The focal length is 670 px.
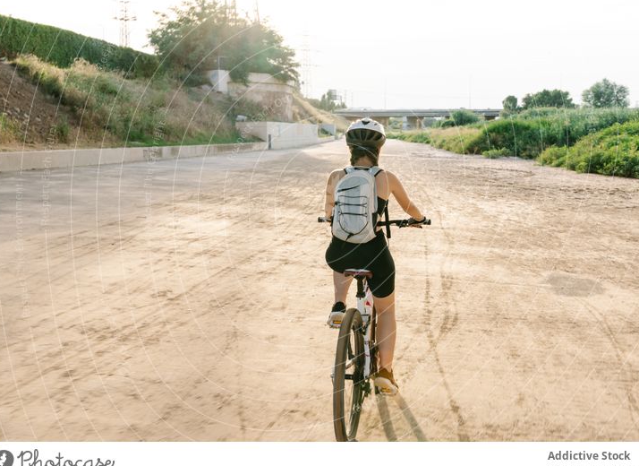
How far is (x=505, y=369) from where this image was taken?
467 centimetres

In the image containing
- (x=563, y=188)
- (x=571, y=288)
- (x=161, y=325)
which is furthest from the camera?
(x=563, y=188)

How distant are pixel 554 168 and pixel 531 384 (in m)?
24.0

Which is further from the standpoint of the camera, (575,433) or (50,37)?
(50,37)

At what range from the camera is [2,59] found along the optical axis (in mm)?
26511

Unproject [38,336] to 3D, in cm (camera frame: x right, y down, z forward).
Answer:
(-215, 79, 519)

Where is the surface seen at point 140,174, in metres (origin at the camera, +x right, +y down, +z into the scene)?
(-5.21, -1.71, 19.65)

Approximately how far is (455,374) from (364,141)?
1.88 m

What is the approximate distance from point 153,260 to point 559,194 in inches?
469

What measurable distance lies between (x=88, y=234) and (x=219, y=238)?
1.84 metres

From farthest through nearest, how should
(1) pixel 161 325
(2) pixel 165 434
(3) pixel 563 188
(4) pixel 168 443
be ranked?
(3) pixel 563 188, (1) pixel 161 325, (2) pixel 165 434, (4) pixel 168 443

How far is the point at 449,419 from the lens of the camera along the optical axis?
384 cm

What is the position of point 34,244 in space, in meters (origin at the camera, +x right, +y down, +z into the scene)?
(-3.66, 0.14, 8.67)

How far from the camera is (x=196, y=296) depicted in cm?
652

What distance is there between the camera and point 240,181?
1849cm

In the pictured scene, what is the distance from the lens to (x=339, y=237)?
11.7 feet

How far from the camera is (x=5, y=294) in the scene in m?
6.33

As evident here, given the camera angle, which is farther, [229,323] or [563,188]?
[563,188]

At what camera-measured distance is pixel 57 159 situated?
67.0ft

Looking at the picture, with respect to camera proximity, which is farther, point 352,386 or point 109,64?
point 109,64

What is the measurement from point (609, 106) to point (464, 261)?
79.7 feet

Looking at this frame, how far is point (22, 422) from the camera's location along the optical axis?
3677 millimetres

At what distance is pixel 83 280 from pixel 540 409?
4.87m
